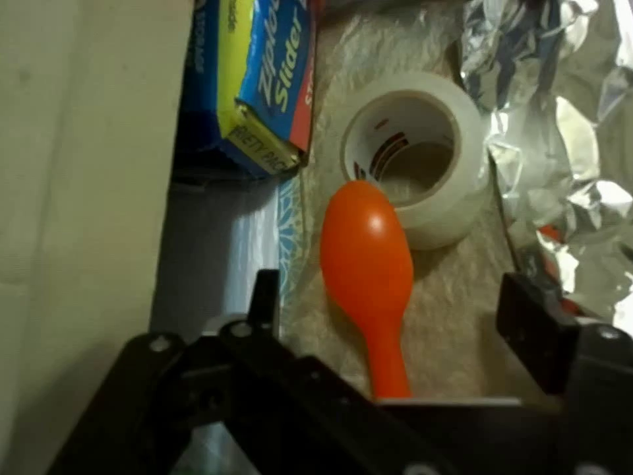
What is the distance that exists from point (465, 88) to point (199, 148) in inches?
4.43

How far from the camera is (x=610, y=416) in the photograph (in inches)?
3.37

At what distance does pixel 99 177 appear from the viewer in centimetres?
10.3

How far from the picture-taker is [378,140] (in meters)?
0.201

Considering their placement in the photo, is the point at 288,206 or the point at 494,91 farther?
the point at 288,206

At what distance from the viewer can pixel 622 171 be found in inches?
6.41

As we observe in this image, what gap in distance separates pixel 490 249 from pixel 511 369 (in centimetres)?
4.7

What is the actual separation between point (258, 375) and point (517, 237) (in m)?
0.131

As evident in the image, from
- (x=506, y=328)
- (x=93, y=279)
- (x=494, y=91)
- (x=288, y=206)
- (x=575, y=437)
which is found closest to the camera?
(x=575, y=437)

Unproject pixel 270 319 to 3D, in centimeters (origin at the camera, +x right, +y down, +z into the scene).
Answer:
(-1.2, 2.2, 12.8)

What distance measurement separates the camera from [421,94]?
173mm

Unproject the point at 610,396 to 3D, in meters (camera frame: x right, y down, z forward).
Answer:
(0.054, 0.029, 0.091)

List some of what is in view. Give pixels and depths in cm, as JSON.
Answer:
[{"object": "blue-and-yellow cardboard box", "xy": [261, 79], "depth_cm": 18.3}, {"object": "glossy orange spoon", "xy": [366, 257], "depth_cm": 16.3}]

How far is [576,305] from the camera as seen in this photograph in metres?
0.168

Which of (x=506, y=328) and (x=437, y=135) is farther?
(x=437, y=135)

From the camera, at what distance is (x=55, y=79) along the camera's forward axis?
86 mm

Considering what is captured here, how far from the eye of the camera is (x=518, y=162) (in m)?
0.190

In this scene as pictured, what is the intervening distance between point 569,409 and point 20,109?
4.21 inches
